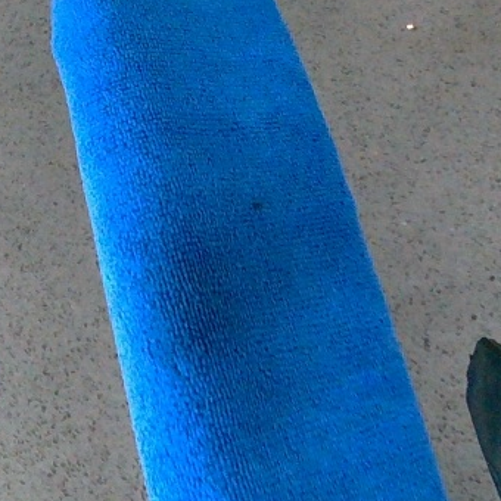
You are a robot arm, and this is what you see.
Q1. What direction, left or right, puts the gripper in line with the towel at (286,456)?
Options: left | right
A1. right

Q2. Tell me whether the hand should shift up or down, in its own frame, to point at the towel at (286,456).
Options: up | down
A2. down

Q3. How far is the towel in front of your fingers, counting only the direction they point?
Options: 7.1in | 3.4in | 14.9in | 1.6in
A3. 1.6in

